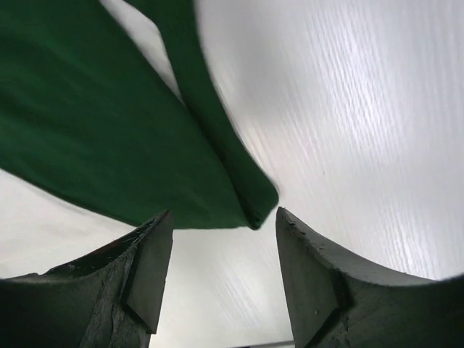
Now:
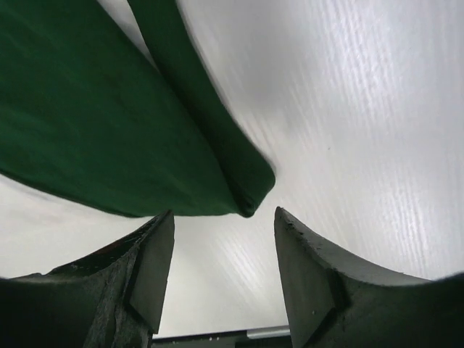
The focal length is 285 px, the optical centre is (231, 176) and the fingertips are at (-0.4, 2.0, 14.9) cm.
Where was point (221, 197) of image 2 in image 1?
[233, 210]
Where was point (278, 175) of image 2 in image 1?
[281, 195]
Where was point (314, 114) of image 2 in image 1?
[310, 145]
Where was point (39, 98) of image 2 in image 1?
[84, 125]
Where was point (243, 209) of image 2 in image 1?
[251, 222]
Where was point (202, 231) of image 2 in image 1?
[214, 245]
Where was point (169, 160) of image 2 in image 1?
[190, 178]
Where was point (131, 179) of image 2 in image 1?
[157, 195]
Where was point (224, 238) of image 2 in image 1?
[233, 252]
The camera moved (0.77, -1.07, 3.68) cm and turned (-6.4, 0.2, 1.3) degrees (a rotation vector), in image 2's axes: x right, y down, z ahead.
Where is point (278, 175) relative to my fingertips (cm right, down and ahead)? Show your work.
Same point in image 1: (281, 195)
Lens distortion: small
With the camera's turn undone = (281, 195) rotated by (6.4, -0.2, -1.3) degrees = (280, 162)
Parallax in y = 162 − 175 = -13 px
Pixels from centre = 162 − 176 = -14 px
Depth = (focal length × move down − pixels from centre × move ahead) / parallax = (285 × (-1.07) − (-14) × 3.68) / (-13) = (-304.95 − (-51.52)) / (-13) = -253.43 / (-13) = 19.5 cm
Right of the camera = (x − centre x) × depth / focal length = (278 − 231) × 19.5 / 285 = 3.2 cm
Down from the camera = (y − centre y) × depth / focal length = (175 − 176) × 19.5 / 285 = -0.1 cm
Offset = (right, down, depth) − fingertips = (3.2, -0.1, 19.5) − (-0.4, 2.0, 14.9) = (3.6, -2.1, 4.6) cm
Between the fingers? no
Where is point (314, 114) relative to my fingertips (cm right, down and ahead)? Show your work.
Same point in image 1: (310, 145)
Lens distortion: small
With the camera's turn undone = (310, 145) rotated by (6.4, -0.2, -1.3) degrees = (309, 110)
Parallax in x = 309 − 314 = -5 px, too small to triangulate
Estimated depth ≈ 17.1 cm
Right of the camera = (x − centre x) × depth / focal length = (314 − 231) × 17.1 / 285 = 5.0 cm
Down from the camera = (y − centre y) × depth / focal length = (114 − 176) × 17.1 / 285 = -3.7 cm
Offset = (right, down, depth) − fingertips = (5.0, -3.7, 17.1) − (-0.4, 2.0, 14.9) = (5.4, -5.7, 2.2) cm
Between the fingers? no
